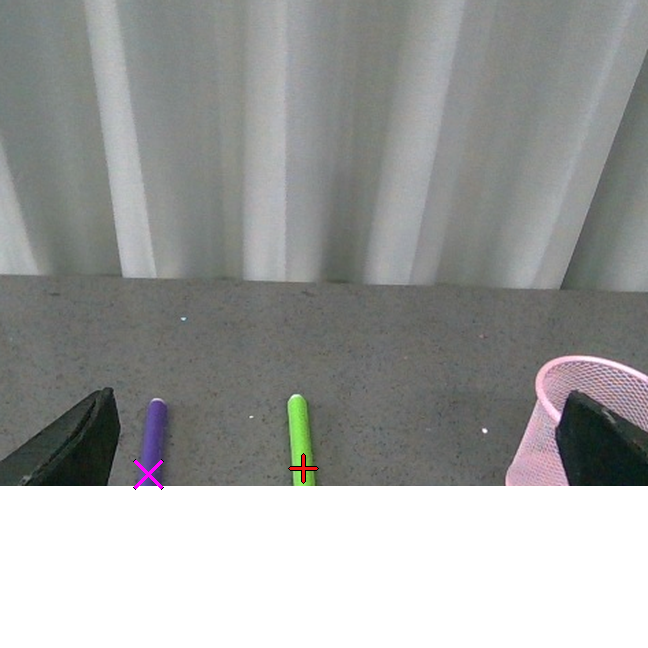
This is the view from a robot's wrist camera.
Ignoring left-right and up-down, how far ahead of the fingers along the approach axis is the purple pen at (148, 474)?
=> 7.9 in
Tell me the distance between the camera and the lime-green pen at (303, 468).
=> 15.8 in
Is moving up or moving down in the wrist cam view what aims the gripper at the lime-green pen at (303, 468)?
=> down
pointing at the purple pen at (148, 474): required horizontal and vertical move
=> left: 4.2 in, down: 9.4 in
